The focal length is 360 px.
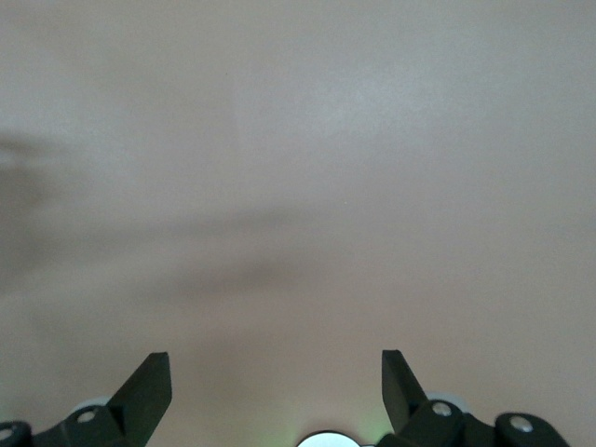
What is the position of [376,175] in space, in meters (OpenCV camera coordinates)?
(0.126, -0.081, 0.594)

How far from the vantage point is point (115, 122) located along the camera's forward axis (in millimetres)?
589

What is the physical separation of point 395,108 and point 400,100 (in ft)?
0.050

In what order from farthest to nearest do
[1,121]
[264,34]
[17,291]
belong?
[17,291]
[1,121]
[264,34]

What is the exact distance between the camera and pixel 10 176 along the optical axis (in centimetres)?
61.4

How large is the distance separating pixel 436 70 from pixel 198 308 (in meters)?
0.567

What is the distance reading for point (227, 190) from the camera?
608mm

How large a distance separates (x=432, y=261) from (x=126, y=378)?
613 mm

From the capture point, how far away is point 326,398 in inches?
27.02

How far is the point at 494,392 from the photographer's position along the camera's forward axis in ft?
2.195

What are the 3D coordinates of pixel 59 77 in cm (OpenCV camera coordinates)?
(-39.0, -23.8, 57.6)

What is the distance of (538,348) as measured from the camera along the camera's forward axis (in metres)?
0.648

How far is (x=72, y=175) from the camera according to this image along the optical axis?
2.002 ft

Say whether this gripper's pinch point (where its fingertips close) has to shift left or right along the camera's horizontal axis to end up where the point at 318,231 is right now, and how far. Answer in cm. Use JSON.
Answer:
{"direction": "right", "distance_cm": 4.3}

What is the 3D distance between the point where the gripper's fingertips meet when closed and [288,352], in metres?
0.537

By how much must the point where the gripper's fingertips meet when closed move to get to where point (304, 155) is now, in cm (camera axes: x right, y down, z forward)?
(1.7, -17.4, 42.7)

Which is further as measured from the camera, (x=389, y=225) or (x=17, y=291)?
(x=17, y=291)

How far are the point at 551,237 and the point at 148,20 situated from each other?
744mm

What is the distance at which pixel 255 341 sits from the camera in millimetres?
667

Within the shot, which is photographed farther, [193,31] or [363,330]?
[363,330]

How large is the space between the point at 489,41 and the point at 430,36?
89 millimetres

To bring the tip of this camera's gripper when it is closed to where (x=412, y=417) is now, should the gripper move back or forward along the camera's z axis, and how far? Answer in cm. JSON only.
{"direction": "back", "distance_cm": 5.9}

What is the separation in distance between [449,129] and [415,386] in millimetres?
537

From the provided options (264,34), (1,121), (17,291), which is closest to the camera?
(264,34)

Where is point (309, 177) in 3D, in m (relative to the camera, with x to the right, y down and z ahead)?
(0.015, -0.079, 0.598)

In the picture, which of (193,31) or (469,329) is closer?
(193,31)

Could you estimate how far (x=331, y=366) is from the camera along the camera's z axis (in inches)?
26.49
